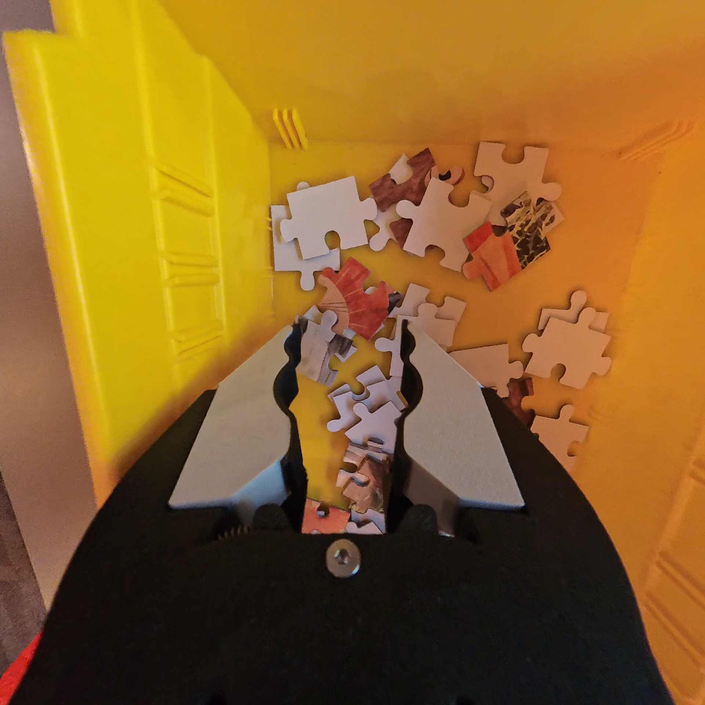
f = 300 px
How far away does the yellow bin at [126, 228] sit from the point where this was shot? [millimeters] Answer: The depth is 72 millimeters.
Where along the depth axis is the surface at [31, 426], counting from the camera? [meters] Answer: I'd estimate 0.188 meters.
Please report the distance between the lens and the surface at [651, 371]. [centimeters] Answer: It's about 13.9 centimeters away.
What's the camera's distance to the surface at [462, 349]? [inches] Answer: Depth: 6.4 inches.
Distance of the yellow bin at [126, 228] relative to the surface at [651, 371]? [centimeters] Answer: About 21.0 centimeters, straight-line.
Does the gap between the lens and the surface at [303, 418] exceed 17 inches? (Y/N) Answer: N.
